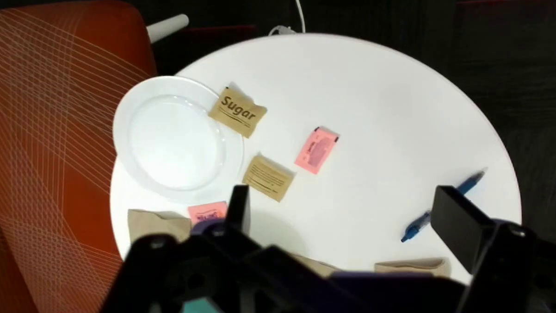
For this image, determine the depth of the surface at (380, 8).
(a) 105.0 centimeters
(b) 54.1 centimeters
a
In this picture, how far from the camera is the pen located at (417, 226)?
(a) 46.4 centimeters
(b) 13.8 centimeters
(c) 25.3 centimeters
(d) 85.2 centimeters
a
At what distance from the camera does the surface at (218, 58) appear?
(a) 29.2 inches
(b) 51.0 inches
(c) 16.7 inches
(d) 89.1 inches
c
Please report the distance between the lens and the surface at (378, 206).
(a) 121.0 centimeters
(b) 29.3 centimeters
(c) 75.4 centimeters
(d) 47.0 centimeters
d
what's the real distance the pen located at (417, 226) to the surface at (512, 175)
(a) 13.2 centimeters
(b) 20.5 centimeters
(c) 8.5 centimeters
a
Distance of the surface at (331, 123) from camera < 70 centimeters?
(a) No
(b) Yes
b
